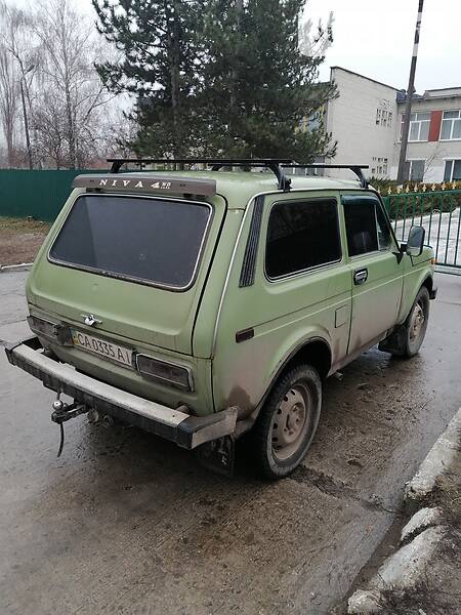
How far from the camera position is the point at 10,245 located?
1298 cm

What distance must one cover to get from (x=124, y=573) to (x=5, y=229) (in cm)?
1567

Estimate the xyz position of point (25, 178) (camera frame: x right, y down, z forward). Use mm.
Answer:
(-7421, -4645, 17609)

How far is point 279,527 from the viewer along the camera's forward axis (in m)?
2.82

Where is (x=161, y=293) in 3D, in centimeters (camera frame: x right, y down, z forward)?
(-38, -8, 264)

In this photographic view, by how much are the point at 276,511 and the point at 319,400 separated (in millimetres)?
845

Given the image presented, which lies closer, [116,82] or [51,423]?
[51,423]

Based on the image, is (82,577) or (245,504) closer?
(82,577)

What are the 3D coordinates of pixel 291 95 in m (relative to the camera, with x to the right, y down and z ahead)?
(1.78, -6.17, 14.21)

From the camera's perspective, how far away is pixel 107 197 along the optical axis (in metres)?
3.21

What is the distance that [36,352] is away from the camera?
10.8ft

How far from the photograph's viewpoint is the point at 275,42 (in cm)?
1381

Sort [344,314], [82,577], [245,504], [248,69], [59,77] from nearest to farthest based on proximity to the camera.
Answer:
[82,577]
[245,504]
[344,314]
[248,69]
[59,77]

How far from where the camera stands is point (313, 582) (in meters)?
2.43

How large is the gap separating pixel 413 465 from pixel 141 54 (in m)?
14.7

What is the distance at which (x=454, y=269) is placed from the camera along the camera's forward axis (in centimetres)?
941

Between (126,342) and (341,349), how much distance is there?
5.50 ft

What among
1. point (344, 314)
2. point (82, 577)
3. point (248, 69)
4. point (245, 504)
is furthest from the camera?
point (248, 69)

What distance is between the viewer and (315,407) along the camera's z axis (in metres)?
3.44

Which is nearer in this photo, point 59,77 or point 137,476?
point 137,476

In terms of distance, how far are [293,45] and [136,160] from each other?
12429 mm

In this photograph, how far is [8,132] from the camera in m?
41.4

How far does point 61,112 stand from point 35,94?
546 cm
